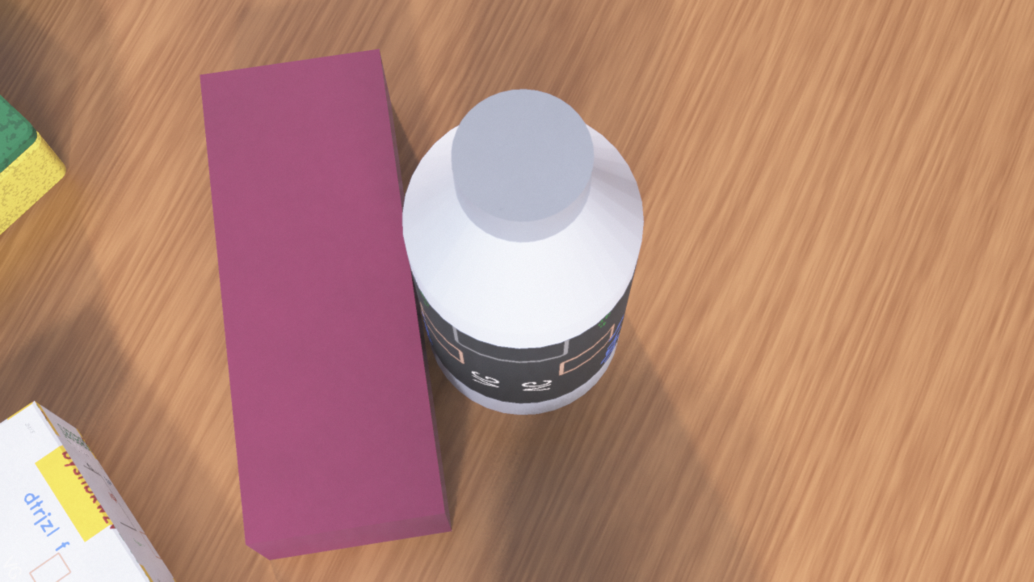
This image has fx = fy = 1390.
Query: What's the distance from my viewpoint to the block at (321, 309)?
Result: approximately 14.8 inches
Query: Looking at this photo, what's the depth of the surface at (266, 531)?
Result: approximately 14.1 inches
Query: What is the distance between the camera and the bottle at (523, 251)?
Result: approximately 11.9 inches
